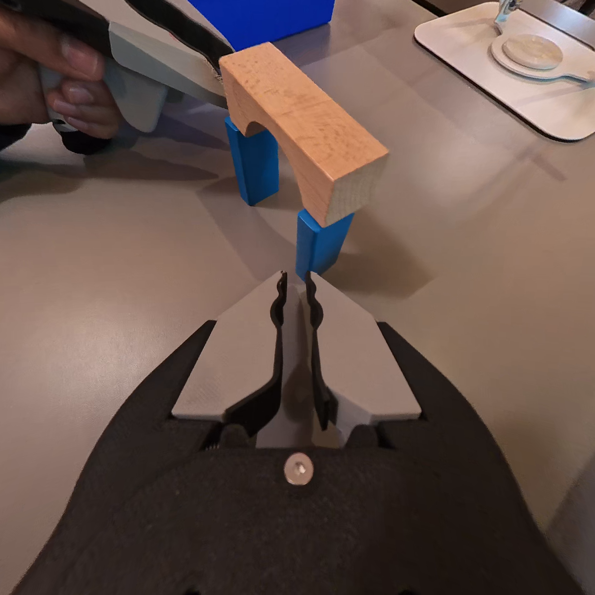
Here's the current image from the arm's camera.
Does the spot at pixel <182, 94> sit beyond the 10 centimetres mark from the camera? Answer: yes
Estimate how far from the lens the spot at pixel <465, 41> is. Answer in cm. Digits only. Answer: 29.2
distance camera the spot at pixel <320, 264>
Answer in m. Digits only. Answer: 0.159
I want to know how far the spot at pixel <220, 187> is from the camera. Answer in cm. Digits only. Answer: 20.4
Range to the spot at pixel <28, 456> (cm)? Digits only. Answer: 13.2
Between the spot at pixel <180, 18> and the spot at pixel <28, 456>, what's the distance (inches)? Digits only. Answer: 10.3
